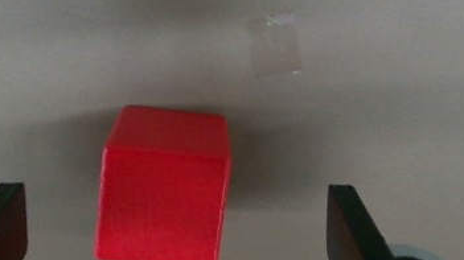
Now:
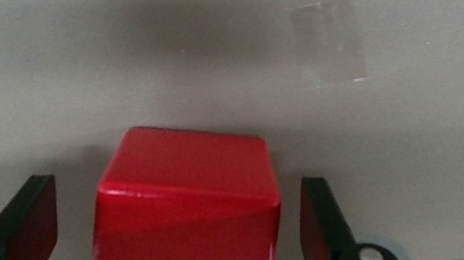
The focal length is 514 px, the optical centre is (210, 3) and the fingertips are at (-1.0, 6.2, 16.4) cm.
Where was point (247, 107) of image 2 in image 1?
[212, 92]
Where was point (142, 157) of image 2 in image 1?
[134, 128]
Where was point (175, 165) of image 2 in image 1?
[159, 135]
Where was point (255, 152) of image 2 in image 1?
[217, 126]
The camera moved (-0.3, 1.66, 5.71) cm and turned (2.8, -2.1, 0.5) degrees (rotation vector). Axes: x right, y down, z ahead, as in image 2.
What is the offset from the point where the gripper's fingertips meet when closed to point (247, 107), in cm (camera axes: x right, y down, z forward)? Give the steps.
Match in image 1: (212, 92)
Lens distortion: small
Without the rotation = (212, 92) rotated by (-2.8, 2.1, -0.5) degrees = (232, 118)
Shift in x = 232 - 247 = -15 px
Pixels from centre = 232 - 210 = 22 px
Depth = (focal length × move right - pixels from centre × move ahead) / shift = (514 × (-0.3) - 22 × 5.71) / (-15) = (-154.2 - 125.62) / (-15) = -279.82 / (-15) = 18.7 cm
Right of the camera = (x - centre x) × depth / focal length = (247 - 210) × 18.7 / 514 = 1.3 cm
Down from the camera = (y - centre y) × depth / focal length = (107 - 3) × 18.7 / 514 = 3.8 cm
Offset = (right, down, depth) - fingertips = (1.3, 3.8, 18.7) - (-1.0, 6.2, 16.4) = (2.3, -2.4, 2.3) cm
Would the fingertips close on that exact spot? no
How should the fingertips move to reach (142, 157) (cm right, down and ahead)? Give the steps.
Match in image 1: (134, 128)
Lens distortion: small, but the shift is too small to rely on once the turn is undone
Estimated depth ≈ 15.5 cm
Right of the camera = (x - centre x) × depth / focal length = (142 - 210) × 15.5 / 514 = -2.1 cm
Down from the camera = (y - centre y) × depth / focal length = (157 - 3) × 15.5 / 514 = 4.6 cm
Offset = (right, down, depth) - fingertips = (-2.1, 4.6, 15.5) - (-1.0, 6.2, 16.4) = (-1.1, -1.6, -0.9) cm
Would the fingertips close on that exact spot? maybe
